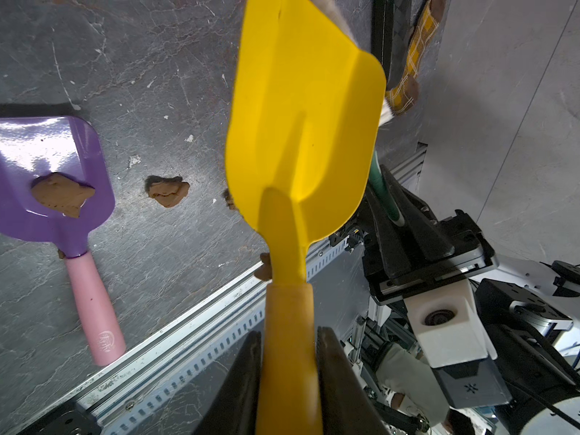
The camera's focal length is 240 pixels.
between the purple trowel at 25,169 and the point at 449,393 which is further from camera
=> the purple trowel at 25,169
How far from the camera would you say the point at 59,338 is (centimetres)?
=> approx. 22.8 centimetres
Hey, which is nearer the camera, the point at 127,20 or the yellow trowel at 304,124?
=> the yellow trowel at 304,124
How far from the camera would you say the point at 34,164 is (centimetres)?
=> approx. 16.7 centimetres
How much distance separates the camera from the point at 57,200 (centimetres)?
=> approx. 17.9 centimetres
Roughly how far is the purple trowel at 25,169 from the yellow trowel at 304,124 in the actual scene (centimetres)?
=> approx. 19.4 centimetres
